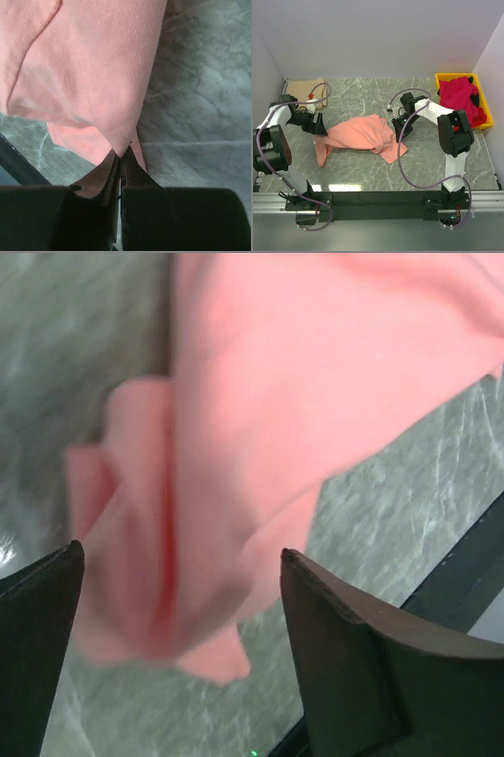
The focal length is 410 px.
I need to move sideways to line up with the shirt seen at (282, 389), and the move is 4.1 centimeters right.
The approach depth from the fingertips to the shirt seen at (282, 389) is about 6.5 centimeters.
